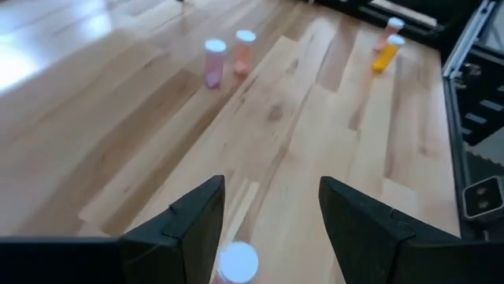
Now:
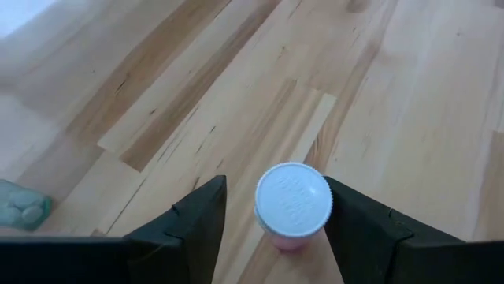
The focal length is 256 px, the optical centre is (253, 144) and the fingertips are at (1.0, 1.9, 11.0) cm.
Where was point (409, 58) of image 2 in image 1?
[305, 159]
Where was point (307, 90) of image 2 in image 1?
[241, 178]
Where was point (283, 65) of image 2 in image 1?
[225, 158]
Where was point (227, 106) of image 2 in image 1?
[184, 189]
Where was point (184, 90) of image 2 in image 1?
[152, 173]
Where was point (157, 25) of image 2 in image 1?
[128, 113]
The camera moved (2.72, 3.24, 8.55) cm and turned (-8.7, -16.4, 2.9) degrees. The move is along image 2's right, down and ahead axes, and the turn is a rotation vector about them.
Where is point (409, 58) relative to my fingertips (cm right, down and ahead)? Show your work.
Same point in image 1: (305, 159)
Lens distortion: small
With the camera's turn undone = (305, 159) rotated by (8.7, 16.4, -2.9) degrees = (389, 114)
Parallax in y = 114 - 58 = 56 px
Pixels from centre = 114 - 144 = -30 px
Depth = (focal length * move down - pixels from centre * move ahead) / parallax = (256 * 3.24 - (-30) * 8.55) / 56 = (829.44 - (-256.5)) / 56 = 1085.94 / 56 = 19.4 cm
Right of the camera = (x - centre x) * depth / focal length = (409 - 253) * 19.4 / 256 = 11.8 cm
Down from the camera = (y - centre y) * depth / focal length = (58 - 144) * 19.4 / 256 = -6.5 cm
Offset = (right, down, depth) - fingertips = (11.8, -6.5, 19.4) - (1.0, 1.9, 11.0) = (10.8, -8.4, 8.4) cm
Would closing now pinch that exact spot? no
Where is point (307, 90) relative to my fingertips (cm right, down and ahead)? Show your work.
Same point in image 1: (241, 178)
Lens distortion: small
With the camera's turn undone = (241, 178) rotated by (8.7, 16.4, -2.9) degrees = (316, 138)
Parallax in y = 138 - 90 = 48 px
Pixels from centre = 138 - 144 = -6 px
Depth = (focal length * move down - pixels from centre * move ahead) / parallax = (256 * 3.24 - (-6) * 8.55) / 48 = (829.44 - (-51.3)) / 48 = 880.74 / 48 = 18.3 cm
Right of the camera = (x - centre x) * depth / focal length = (307 - 253) * 18.3 / 256 = 3.9 cm
Down from the camera = (y - centre y) * depth / focal length = (90 - 144) * 18.3 / 256 = -3.9 cm
Offset = (right, down, depth) - fingertips = (3.9, -3.9, 18.3) - (1.0, 1.9, 11.0) = (2.9, -5.8, 7.3) cm
Would closing now pinch that exact spot? no
